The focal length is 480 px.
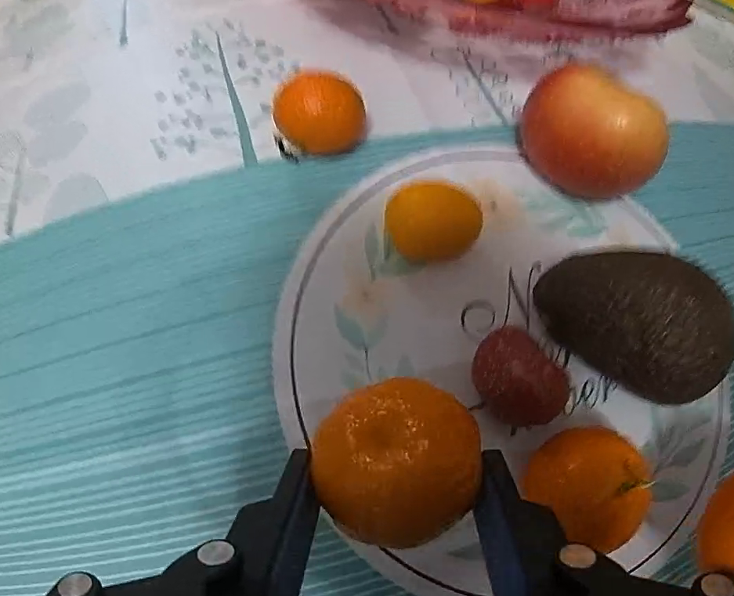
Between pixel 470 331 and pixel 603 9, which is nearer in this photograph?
pixel 470 331

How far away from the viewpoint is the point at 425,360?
0.18 metres

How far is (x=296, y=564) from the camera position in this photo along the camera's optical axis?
0.08 meters

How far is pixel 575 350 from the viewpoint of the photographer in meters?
0.16

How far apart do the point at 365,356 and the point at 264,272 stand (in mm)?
52

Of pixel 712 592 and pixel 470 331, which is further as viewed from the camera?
pixel 470 331

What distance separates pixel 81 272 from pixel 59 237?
27 millimetres

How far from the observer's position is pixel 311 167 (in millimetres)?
210

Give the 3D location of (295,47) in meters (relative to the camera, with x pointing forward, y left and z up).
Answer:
(0.248, 0.042, 0.144)

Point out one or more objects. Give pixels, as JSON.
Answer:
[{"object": "pink bowl", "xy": [620, 18]}]

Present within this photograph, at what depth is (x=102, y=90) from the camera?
23.1cm

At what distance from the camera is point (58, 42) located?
0.839 ft

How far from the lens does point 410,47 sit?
25.4 centimetres

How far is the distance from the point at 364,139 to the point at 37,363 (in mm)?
176

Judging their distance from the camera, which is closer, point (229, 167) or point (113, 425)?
point (113, 425)

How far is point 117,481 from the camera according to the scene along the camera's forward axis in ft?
0.49

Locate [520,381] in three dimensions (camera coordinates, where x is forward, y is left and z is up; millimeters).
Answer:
(142, -47, -25)

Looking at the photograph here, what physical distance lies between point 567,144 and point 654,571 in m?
0.18
